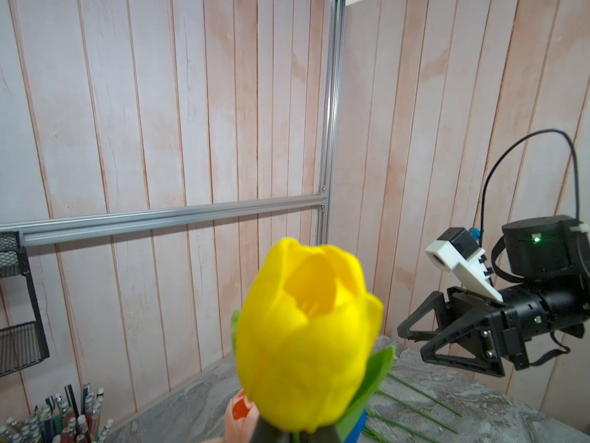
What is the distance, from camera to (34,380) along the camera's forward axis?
15.15 inches

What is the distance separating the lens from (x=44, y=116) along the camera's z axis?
353 millimetres

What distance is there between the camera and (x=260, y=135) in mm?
647

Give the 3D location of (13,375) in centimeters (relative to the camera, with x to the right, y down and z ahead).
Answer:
(-42.0, 21.4, 36.8)

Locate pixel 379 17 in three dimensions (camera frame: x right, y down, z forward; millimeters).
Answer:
(236, -528, 694)

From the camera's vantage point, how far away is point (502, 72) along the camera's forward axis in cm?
54.1

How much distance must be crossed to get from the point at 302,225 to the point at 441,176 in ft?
1.370

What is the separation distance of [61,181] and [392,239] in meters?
0.751

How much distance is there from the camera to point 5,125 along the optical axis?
32.8 centimetres

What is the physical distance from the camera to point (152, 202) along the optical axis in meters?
0.481

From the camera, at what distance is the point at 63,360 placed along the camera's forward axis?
1.340 ft

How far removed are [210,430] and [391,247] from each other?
0.613 m

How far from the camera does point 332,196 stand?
862 millimetres

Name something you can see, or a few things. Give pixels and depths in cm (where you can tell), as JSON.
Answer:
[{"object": "pencils", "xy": [61, 418], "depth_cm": 29.8}, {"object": "yellow tulip", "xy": [306, 338]}, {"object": "pink tulip", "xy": [239, 416], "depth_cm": 16.3}, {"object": "blue tulip", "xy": [358, 425]}]

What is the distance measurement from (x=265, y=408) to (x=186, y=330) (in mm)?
579

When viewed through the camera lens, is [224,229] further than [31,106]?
Yes

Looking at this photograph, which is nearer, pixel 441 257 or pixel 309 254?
pixel 309 254

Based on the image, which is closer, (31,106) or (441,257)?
(441,257)
